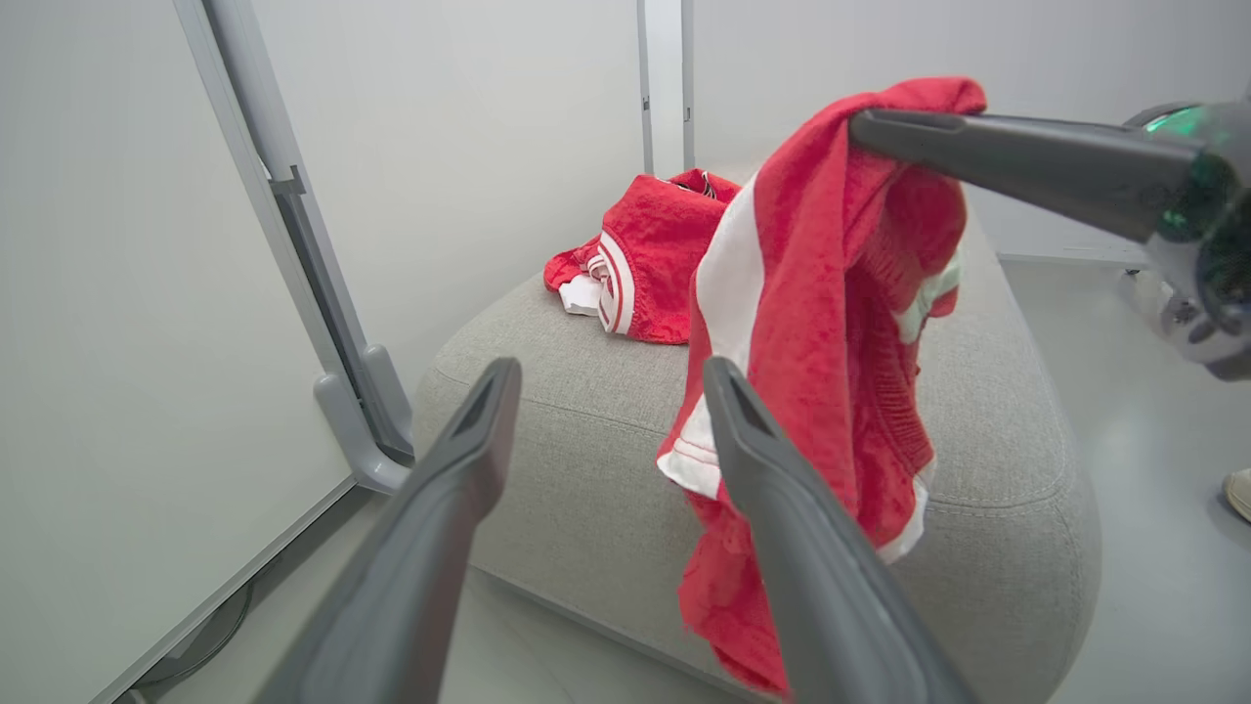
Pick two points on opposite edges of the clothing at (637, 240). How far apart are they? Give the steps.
True size ~ 13.2 cm
Edge pixels: (607, 330), (658, 179)
Size in the image = sqrt((658 - 607)**2 + (330 - 179)**2) = 159 px
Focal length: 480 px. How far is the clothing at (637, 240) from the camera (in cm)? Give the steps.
Distance from the camera = focal length * true size / size in the image = 480 * 13.2 / 159 = 39.8 cm
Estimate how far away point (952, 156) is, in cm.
12.8
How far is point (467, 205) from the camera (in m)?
0.823
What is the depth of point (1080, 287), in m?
1.092
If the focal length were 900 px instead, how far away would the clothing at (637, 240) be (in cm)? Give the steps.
Distance from the camera = focal length * true size / size in the image = 900 * 13.2 / 159 = 74.7 cm
